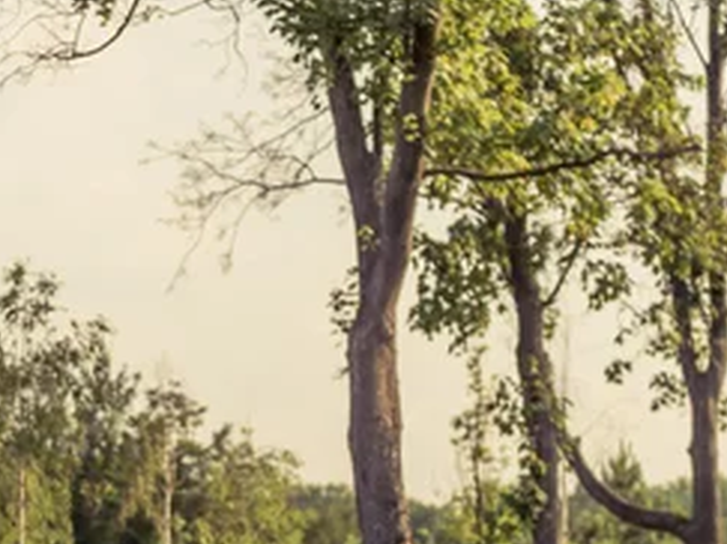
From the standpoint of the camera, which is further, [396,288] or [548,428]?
[548,428]

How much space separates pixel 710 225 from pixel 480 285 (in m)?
3.97

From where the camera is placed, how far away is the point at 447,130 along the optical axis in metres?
34.3

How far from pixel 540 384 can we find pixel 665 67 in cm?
595

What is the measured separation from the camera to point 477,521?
1716 inches

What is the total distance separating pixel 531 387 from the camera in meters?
41.0

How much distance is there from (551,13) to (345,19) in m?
7.36

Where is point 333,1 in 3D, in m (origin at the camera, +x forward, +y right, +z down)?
(30.61, -0.39, -3.49)

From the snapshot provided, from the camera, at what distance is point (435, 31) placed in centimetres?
3291

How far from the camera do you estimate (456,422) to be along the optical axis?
42769mm

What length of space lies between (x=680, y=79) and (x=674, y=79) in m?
0.58

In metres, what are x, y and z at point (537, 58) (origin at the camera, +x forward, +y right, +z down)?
(37.44, 2.71, -3.35)

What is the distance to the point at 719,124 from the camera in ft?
141

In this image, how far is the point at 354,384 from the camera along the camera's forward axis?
3457 centimetres

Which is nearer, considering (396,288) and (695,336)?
(396,288)

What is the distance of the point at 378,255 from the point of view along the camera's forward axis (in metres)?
34.8

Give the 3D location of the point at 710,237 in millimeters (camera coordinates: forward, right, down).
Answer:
(39946, 5767, -565)

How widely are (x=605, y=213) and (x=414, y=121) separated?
5184 millimetres

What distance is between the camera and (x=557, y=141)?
35.6 metres

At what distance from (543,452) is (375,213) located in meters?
7.87
